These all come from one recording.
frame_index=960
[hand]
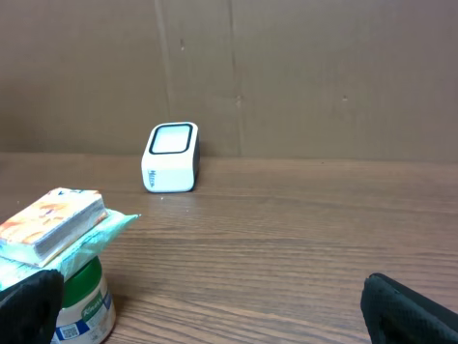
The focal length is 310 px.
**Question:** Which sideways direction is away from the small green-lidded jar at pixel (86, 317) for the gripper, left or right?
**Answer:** right

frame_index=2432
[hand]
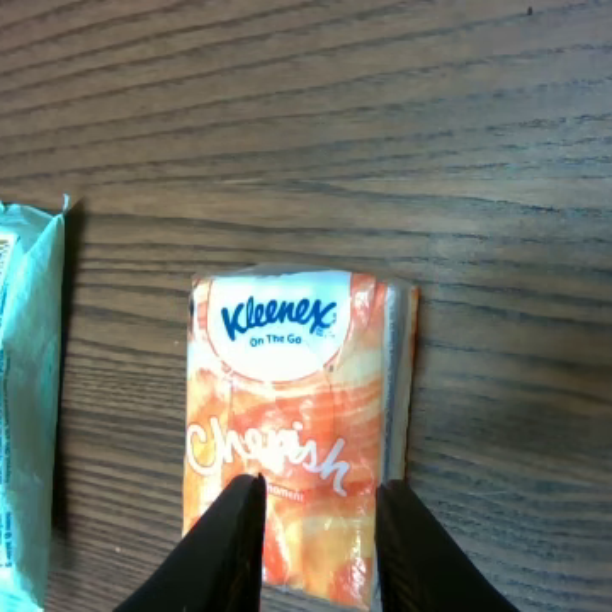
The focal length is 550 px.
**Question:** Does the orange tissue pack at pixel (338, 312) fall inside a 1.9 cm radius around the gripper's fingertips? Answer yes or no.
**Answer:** no

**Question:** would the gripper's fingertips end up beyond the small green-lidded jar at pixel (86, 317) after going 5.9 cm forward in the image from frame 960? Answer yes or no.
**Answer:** no

